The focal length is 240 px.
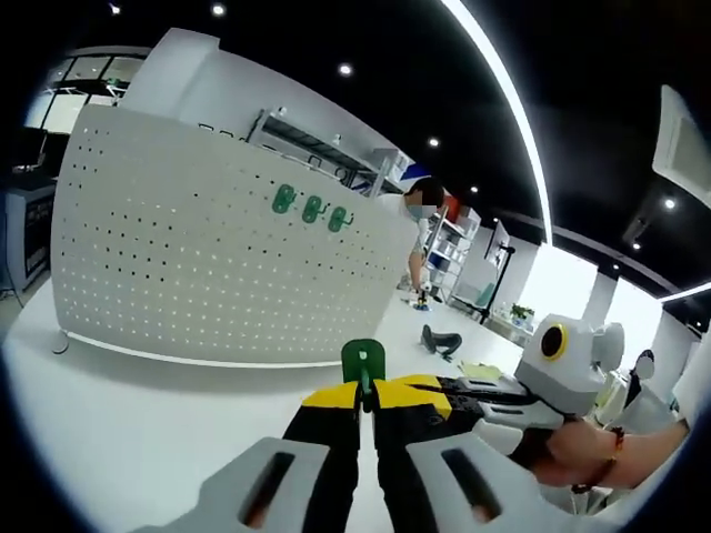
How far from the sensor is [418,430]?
0.061 meters

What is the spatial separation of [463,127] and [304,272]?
3.277 m

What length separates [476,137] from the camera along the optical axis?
2643mm

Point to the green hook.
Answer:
(363, 362)

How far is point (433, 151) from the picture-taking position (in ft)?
11.862

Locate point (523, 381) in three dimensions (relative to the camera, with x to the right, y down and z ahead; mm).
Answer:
(133, 89, 143)

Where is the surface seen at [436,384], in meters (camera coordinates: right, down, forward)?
(0.051, 0.078, 0.143)

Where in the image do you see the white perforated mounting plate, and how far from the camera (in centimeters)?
(210, 257), 29.0 centimeters

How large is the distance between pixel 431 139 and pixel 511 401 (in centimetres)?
393.4

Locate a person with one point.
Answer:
(421,239)

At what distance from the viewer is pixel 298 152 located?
8.139 ft

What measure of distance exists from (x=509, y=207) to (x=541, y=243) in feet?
3.873

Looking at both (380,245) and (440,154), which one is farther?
(440,154)

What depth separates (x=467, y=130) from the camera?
2.587 meters

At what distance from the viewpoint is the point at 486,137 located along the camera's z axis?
2518 mm

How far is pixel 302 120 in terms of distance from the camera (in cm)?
235.3

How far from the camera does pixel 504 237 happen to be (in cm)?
191.6

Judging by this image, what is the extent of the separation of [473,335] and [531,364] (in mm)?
1315

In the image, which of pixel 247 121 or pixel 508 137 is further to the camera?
pixel 508 137

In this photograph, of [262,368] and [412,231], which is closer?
[262,368]
